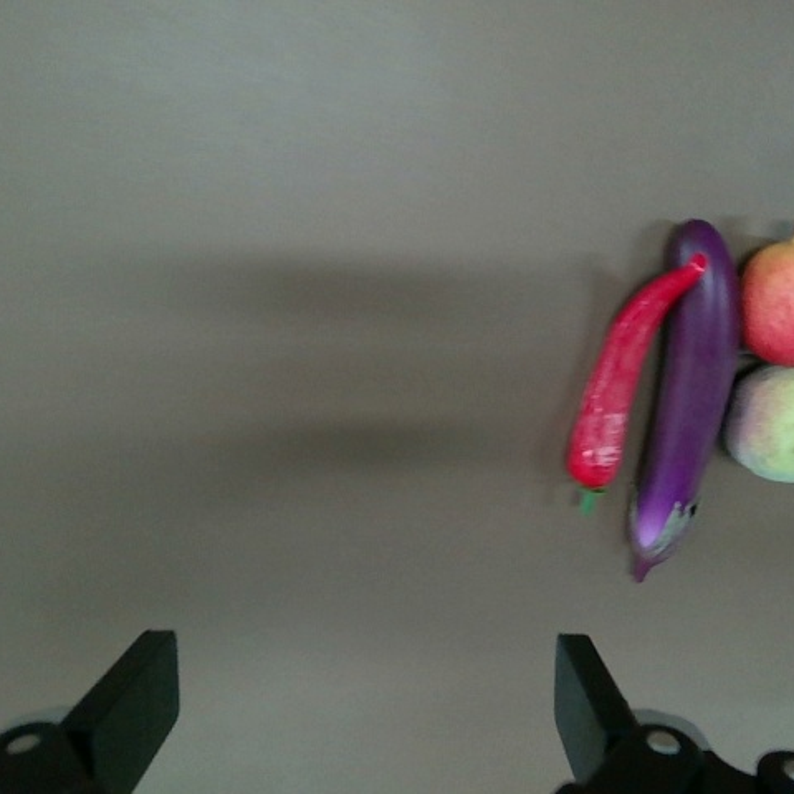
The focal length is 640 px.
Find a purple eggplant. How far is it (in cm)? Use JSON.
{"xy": [703, 326], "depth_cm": 37.6}
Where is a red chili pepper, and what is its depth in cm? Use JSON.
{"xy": [596, 445], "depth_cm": 40.9}
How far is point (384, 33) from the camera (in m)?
0.332
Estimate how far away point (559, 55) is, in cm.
34.7
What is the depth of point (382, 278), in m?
0.376
